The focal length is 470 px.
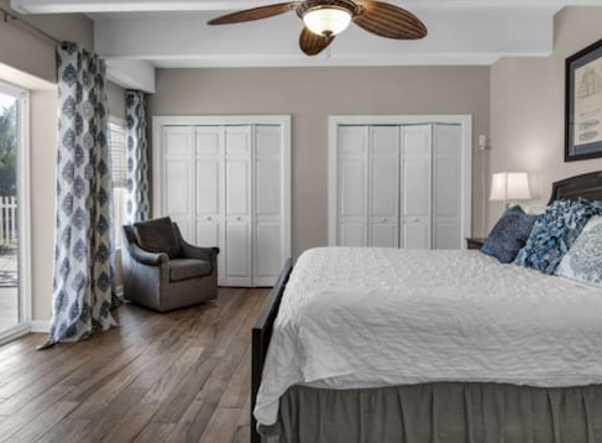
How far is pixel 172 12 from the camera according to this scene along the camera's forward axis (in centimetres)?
399

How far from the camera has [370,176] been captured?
18.2 feet

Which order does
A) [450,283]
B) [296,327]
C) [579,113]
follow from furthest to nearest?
[579,113] → [450,283] → [296,327]

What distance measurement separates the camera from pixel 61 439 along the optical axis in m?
2.30

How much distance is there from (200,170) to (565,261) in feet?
13.5

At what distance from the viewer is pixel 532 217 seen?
3.25 metres

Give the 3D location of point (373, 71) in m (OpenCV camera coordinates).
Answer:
(0.85, -1.76, 5.44)

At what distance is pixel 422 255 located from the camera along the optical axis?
127 inches

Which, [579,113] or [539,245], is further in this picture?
[579,113]

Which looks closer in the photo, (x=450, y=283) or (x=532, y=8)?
(x=450, y=283)

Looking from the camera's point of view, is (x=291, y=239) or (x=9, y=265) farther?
(x=291, y=239)

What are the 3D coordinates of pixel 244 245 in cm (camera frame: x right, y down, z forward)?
(-68, 28, 564)

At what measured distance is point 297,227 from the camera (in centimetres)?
564

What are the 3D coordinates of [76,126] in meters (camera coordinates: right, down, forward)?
(-1.81, -0.76, 3.75)

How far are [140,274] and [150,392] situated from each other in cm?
207

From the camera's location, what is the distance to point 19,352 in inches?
138

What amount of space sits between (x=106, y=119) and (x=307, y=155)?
2272 mm

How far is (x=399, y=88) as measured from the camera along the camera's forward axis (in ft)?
17.9

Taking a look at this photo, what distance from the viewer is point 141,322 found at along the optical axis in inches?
167

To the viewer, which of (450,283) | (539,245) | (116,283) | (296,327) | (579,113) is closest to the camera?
(296,327)

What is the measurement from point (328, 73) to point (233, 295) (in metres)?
2.78

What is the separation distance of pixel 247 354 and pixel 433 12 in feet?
10.6

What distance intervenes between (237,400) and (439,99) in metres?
4.15
